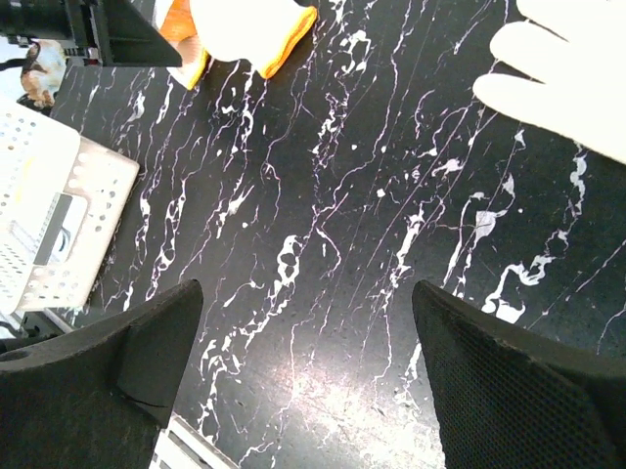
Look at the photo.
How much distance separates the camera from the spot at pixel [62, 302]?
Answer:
In this image, the depth of the spot at pixel [62, 302] is roughly 44.3 cm.
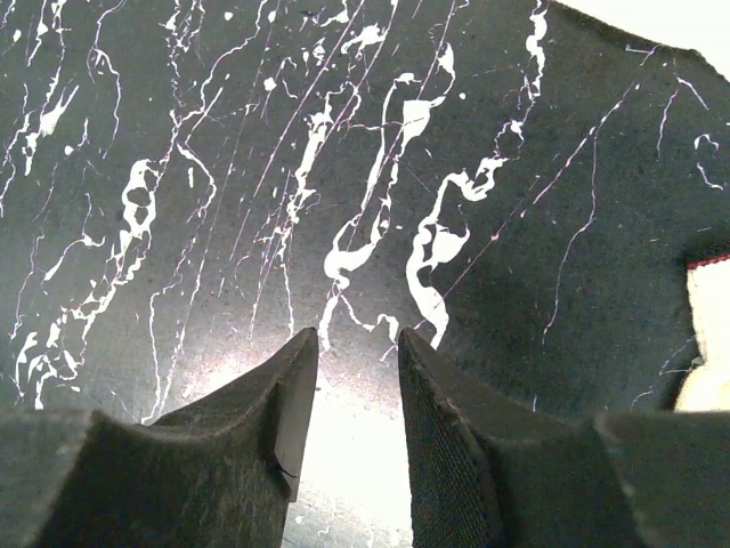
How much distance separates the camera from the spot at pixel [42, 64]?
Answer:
In this image, the depth of the spot at pixel [42, 64] is roughly 27.6 cm.
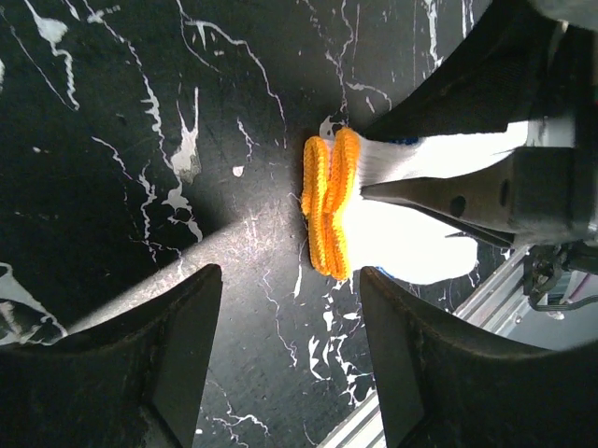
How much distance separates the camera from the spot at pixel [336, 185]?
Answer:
In this image, the depth of the spot at pixel [336, 185] is roughly 17.8 cm.
